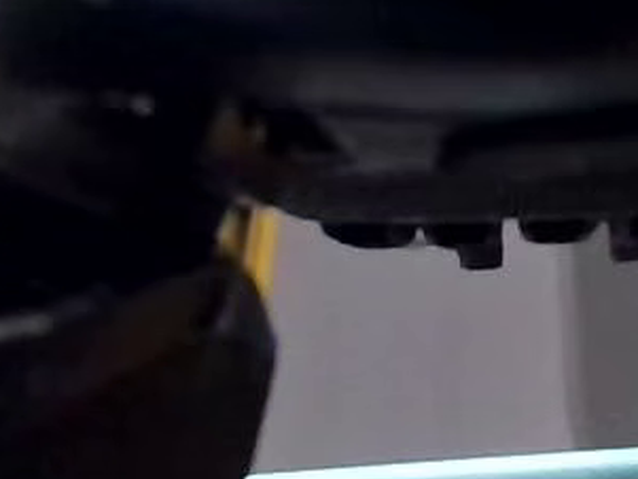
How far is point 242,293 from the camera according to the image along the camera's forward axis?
64mm

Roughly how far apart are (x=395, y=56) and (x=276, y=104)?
1.1 cm

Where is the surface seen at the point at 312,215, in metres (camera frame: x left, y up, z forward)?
(0.001, 0.002, 0.072)

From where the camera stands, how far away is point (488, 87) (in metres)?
0.054

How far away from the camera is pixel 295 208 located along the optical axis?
0.233 feet

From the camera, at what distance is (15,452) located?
49 millimetres

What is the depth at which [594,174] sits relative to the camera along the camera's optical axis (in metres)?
0.060

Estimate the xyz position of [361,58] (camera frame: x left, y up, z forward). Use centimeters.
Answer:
(-0.4, 1.4, 5.4)

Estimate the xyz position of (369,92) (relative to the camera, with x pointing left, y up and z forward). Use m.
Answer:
(-0.004, 0.012, 0.056)

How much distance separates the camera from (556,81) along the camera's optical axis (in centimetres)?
5.2

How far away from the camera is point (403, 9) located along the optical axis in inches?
2.02

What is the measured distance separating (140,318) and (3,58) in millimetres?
25

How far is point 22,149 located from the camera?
6.2 cm

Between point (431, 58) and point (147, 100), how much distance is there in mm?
25

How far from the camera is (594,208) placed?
68mm

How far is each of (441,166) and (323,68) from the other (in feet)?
0.046
